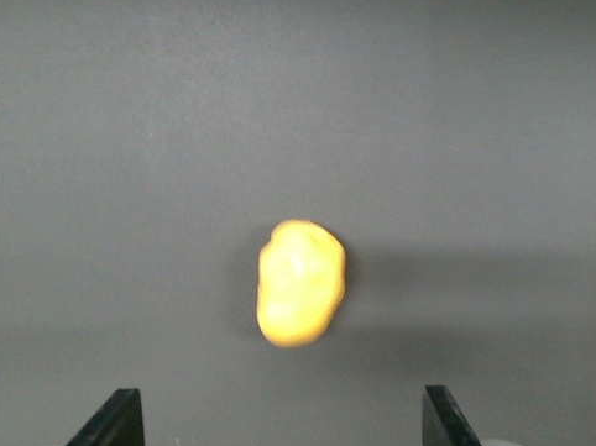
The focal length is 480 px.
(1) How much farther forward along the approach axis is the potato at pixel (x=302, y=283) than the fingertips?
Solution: About 17.6 cm along the axis.
